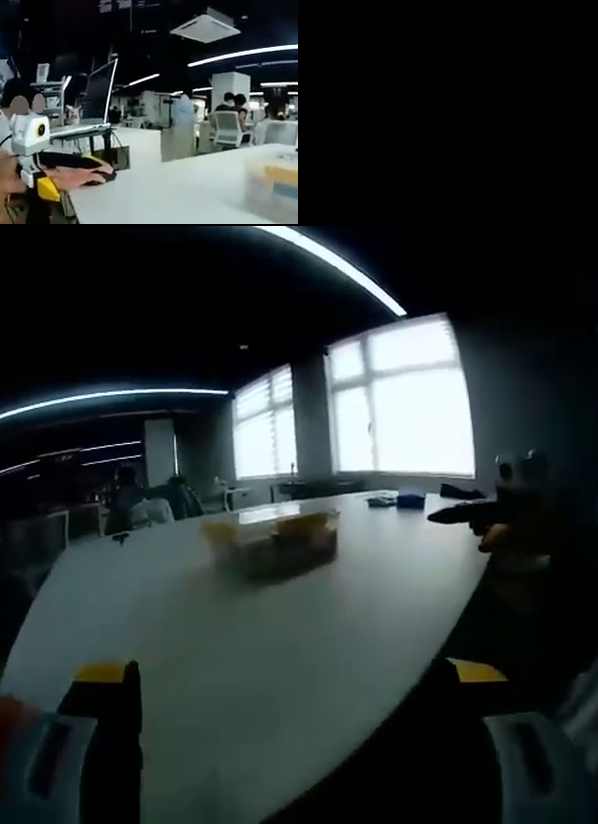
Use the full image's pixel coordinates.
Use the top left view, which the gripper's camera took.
Work out how far pixel <284, 170> is from the camera's viewpoint.
=> 10.2 inches
camera distance: pixel <131, 13> less than pixel <277, 158>? Reply YES or NO.
=> NO
Which of these is closer to the viewer: pixel <115, 215> or pixel <107, 83>?
=> pixel <115, 215>
Camera-to-pixel <203, 163> range?
=> 27.9 inches
Say the depth of pixel <244, 152>.
=> 34.5 inches
what is distance between pixel <115, 215> and pixel <131, 13>
=> 30.3 inches
